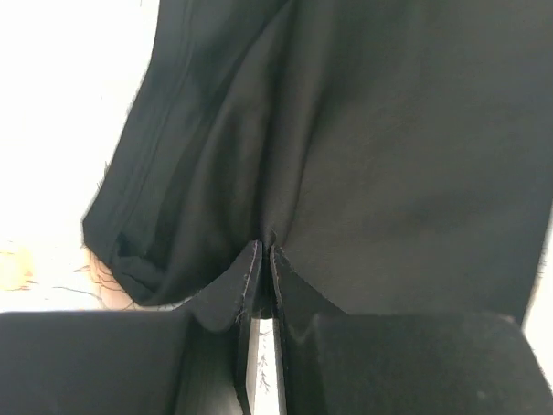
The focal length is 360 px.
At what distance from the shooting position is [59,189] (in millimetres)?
125

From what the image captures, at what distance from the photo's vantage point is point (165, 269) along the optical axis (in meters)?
0.143

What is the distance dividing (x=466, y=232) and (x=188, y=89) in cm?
14.6

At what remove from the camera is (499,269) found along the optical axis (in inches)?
7.20

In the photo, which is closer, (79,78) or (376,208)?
(79,78)

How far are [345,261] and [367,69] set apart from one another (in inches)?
3.50

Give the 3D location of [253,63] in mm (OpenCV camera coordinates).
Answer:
(-9, -60, 148)

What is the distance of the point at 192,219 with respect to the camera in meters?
0.147

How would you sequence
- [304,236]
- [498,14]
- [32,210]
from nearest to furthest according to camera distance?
[32,210], [304,236], [498,14]

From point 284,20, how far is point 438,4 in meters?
0.078

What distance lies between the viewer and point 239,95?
14.7 centimetres

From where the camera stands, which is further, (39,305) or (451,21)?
(451,21)

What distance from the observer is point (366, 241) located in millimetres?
166

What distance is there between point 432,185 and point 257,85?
0.095 metres

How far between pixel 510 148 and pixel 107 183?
0.191 metres

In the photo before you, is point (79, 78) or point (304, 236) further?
point (304, 236)

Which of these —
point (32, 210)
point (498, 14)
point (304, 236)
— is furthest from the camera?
point (498, 14)

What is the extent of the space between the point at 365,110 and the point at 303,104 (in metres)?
0.032

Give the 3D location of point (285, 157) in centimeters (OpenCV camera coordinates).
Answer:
(0.4, -2.1, 15.4)

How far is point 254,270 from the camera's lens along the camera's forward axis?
0.112 metres

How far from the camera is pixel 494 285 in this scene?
18.2cm

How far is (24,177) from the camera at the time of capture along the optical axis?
0.394ft

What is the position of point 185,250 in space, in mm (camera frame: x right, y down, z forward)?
(-37, 17, 145)
